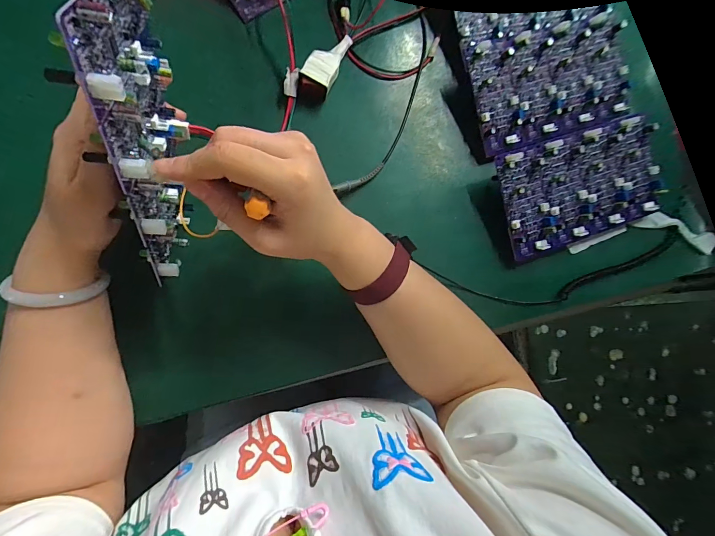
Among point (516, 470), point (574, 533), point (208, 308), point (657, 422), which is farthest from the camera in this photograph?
point (657, 422)

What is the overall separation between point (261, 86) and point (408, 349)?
0.304 metres

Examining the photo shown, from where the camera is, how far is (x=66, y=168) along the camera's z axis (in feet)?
0.753

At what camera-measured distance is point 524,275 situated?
15.73 inches

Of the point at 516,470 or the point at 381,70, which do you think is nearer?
the point at 516,470

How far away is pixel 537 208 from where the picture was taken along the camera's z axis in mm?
382

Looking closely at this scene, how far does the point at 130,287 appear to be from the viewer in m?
0.331

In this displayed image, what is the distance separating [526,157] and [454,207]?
86 millimetres

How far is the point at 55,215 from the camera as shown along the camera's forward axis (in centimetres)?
24.0

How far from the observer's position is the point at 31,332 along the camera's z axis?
0.258 metres

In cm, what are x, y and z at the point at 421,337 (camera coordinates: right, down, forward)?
(5.5, 5.9, 30.8)

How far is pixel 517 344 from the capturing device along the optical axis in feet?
2.225

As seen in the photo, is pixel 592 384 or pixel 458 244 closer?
pixel 458 244

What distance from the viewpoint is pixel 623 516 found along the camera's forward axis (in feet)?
0.625

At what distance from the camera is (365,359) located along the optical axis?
1.168 ft

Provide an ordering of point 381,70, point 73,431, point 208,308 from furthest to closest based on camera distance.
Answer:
1. point 381,70
2. point 208,308
3. point 73,431

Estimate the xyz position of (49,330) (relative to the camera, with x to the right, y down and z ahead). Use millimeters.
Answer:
(-223, 45, 260)

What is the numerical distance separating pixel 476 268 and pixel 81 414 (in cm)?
38.3

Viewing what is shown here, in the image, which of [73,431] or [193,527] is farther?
[73,431]

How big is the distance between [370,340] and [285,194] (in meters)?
0.187

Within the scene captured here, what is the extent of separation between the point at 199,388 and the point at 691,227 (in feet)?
1.921

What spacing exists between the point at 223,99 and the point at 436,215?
0.252 metres

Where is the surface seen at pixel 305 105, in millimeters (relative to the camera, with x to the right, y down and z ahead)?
(-54, -170, 377)
